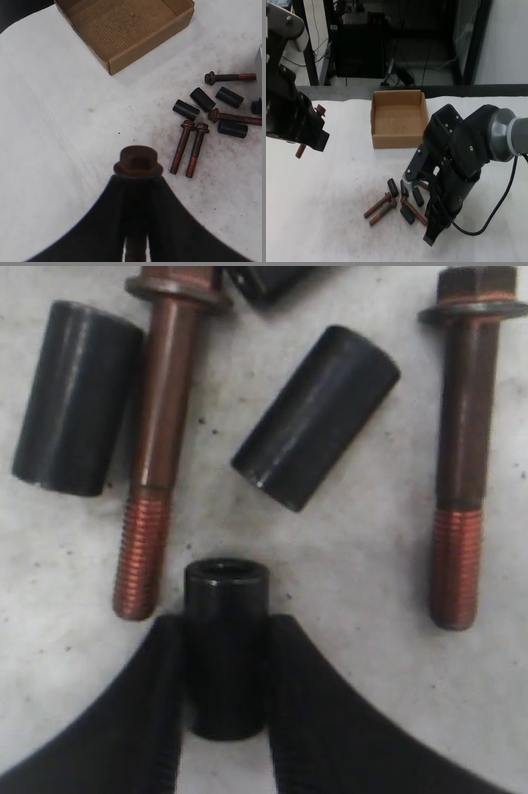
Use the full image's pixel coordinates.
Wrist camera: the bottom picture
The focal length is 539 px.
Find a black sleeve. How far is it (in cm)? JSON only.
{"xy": [226, 596], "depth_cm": 10.3}
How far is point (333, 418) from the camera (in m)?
0.10
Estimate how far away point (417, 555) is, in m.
0.12
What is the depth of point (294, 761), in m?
0.09
